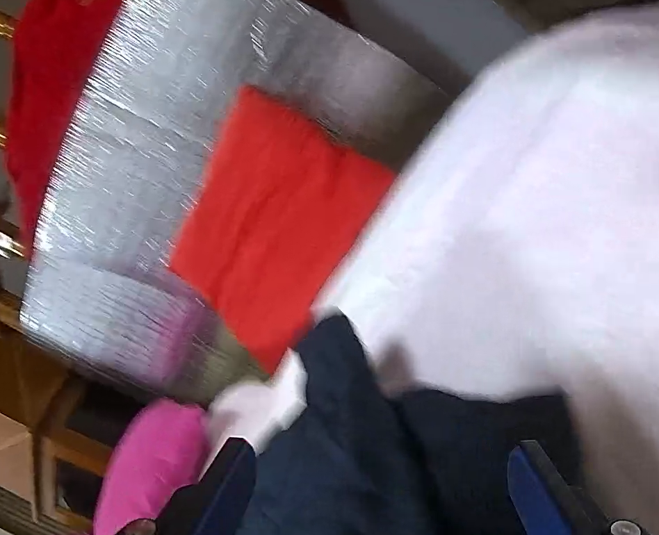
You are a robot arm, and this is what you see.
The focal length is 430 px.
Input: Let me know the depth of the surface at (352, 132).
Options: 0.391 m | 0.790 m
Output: 0.790 m
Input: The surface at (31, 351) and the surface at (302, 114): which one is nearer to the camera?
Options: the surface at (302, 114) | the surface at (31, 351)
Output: the surface at (302, 114)
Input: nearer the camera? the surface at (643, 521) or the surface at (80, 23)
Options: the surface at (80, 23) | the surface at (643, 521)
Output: the surface at (643, 521)
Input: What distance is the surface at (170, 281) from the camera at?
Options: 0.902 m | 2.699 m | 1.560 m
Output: 0.902 m
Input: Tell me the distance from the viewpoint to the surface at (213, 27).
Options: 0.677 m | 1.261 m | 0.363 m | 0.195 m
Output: 0.677 m
